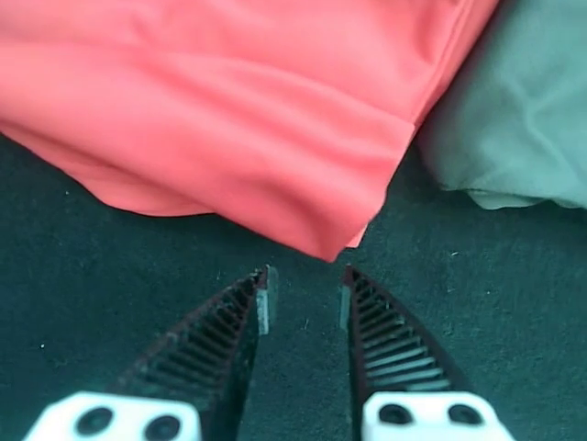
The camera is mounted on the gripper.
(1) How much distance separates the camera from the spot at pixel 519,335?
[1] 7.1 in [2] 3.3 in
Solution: 1
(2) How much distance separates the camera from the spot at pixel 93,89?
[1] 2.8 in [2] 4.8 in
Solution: 2
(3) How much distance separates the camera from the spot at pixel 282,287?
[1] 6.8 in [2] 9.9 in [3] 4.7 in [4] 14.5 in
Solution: 1
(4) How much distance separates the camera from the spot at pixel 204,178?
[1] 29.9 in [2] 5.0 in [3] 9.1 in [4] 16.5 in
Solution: 2
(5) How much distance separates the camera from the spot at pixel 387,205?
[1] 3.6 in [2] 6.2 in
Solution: 2
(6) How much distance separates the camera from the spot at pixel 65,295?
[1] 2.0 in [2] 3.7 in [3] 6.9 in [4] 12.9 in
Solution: 3
